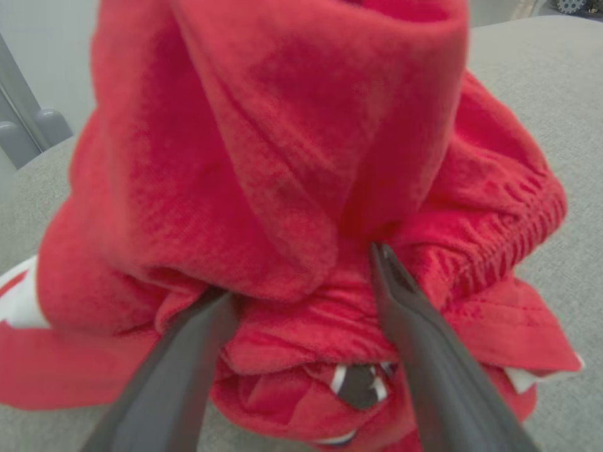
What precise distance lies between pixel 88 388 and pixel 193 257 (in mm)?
58

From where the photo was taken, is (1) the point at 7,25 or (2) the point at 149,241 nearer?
(2) the point at 149,241

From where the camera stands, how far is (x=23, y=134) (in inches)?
19.72

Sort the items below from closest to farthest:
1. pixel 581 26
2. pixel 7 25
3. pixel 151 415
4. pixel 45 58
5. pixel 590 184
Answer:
pixel 151 415 → pixel 590 184 → pixel 7 25 → pixel 45 58 → pixel 581 26

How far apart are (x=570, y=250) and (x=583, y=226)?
0.087 feet

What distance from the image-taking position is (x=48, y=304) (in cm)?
7.6

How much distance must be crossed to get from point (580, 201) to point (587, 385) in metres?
0.13

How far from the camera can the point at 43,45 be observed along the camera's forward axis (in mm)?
454

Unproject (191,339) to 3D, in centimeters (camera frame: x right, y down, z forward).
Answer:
(-2.6, 2.7, 7.2)

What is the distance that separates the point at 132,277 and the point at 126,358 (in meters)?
0.03

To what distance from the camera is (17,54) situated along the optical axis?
44.1cm

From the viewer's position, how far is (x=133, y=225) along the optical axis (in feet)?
0.23

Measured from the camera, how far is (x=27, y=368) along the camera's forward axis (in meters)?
0.09

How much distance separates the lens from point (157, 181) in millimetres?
69

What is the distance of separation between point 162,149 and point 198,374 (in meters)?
0.05

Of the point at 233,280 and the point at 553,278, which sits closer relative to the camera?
the point at 233,280

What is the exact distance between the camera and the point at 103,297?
0.08 meters

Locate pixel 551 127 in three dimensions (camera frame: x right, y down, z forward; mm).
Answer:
(211, -84, 257)

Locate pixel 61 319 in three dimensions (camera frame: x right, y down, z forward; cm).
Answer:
(-6.2, 2.4, 7.7)

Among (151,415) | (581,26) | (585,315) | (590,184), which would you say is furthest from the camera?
(581,26)

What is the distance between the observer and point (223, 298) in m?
0.08

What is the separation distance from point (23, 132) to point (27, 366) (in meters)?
0.60
